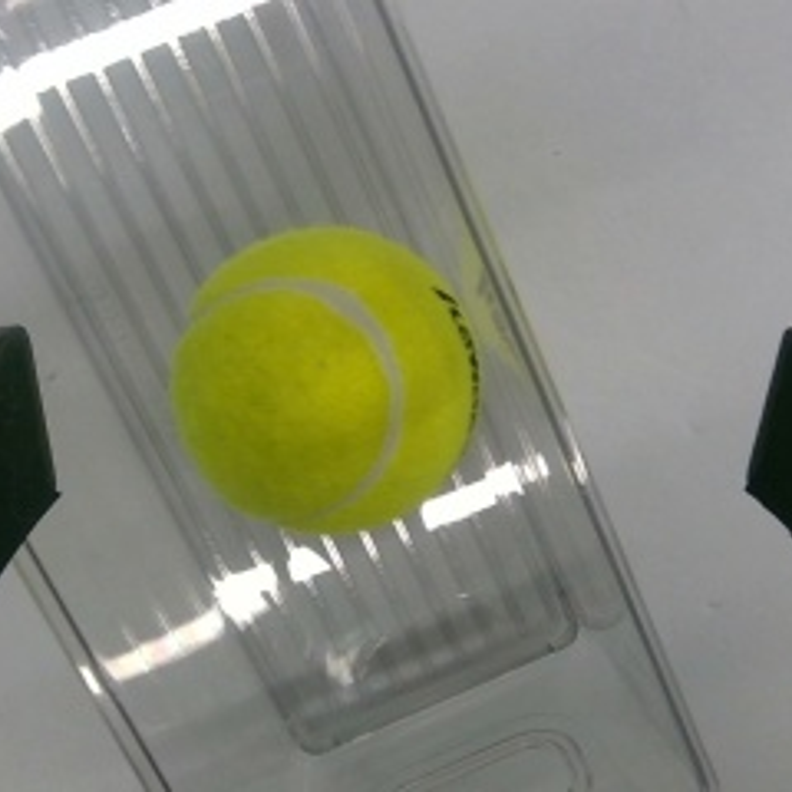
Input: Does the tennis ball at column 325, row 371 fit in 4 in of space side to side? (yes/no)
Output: yes
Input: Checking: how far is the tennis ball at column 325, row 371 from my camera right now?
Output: 13.1 cm
